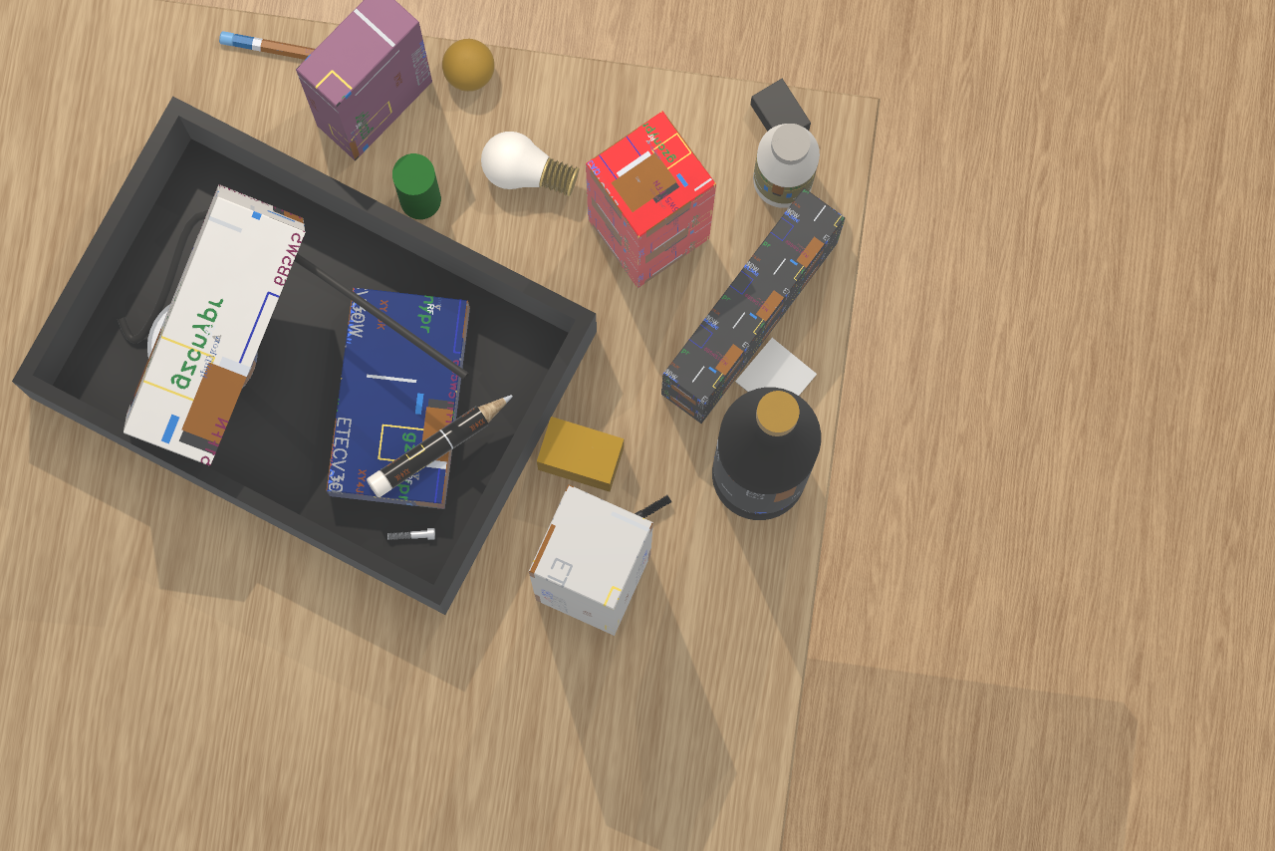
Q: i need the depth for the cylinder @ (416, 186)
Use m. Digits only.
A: 2.41
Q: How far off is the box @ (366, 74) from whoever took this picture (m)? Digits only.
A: 2.34
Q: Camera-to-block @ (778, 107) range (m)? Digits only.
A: 2.48
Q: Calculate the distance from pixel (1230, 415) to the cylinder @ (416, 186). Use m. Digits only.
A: 1.24
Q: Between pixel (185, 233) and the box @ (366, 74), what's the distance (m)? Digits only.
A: 0.21
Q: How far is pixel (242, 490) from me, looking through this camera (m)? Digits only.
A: 2.38
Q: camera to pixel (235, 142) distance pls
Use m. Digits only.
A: 2.42
